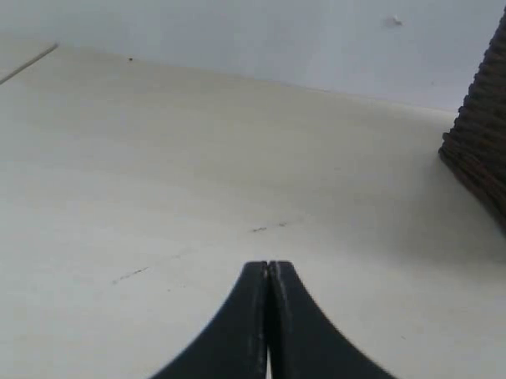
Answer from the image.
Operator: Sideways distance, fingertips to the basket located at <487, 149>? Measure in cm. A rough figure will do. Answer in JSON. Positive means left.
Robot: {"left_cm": -25}
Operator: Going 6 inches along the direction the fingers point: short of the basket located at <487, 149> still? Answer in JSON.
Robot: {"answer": true}
